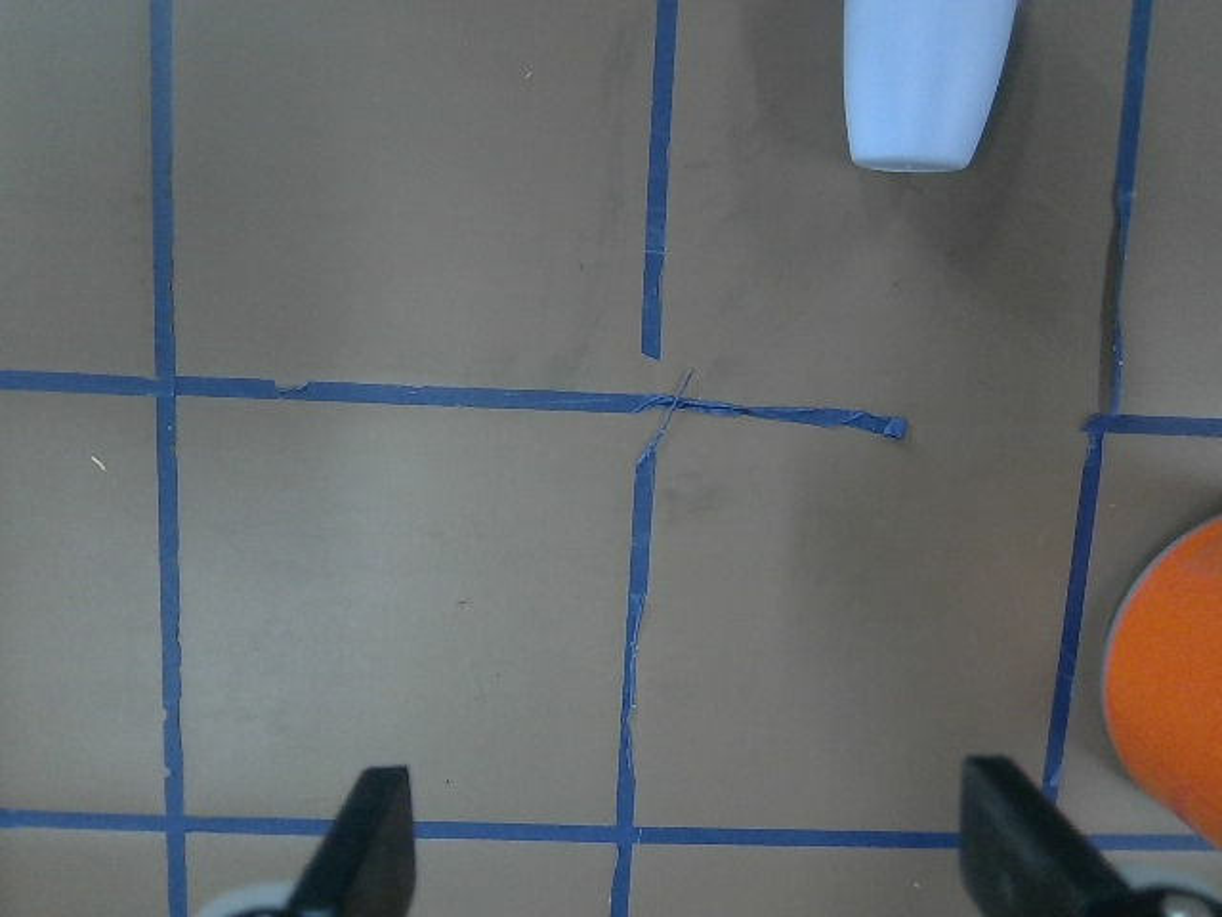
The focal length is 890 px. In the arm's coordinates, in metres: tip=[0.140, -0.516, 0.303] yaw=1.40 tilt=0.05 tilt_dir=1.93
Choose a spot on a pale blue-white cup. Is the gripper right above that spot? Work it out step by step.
Pale blue-white cup: pixel (923, 58)
Where the gripper would land: (618, 526)
Offset right in the picture ~ 0.132 m
Offset up in the picture ~ 0.209 m
Picture right, in the arm's axes = (cos(yaw), sin(yaw)) = (cos(1.40), sin(1.40)) = (0.170, 0.985)
Picture up, in the arm's axes = (-sin(yaw), cos(yaw)) = (-0.985, 0.170)
Move = offset right * picture right + offset up * picture up = 0.132 * (0.170, 0.985) + 0.209 * (-0.985, 0.170) = (-0.183, 0.166) m
Target = tip + move = (0.140, -0.516) + (-0.183, 0.166) = (-0.043, -0.350) m
Distance to move = sqrt((-0.183)**2 + 0.166**2) = 0.247 m
Lined up (within 0.02 m)? 0.247 >= 0.02, so no
